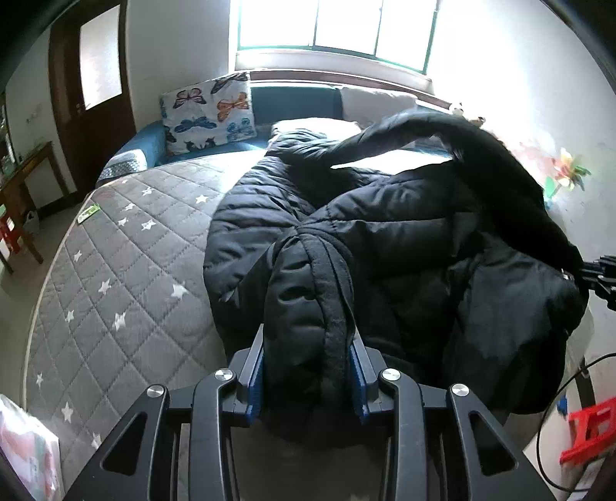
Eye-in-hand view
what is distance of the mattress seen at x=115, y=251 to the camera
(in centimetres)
28.9cm
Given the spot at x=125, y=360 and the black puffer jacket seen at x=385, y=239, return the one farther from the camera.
The spot at x=125, y=360
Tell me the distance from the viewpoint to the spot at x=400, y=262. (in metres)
0.152m
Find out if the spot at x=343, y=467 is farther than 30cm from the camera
No
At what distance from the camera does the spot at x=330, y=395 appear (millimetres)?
79mm
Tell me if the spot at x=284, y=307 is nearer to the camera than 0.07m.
No
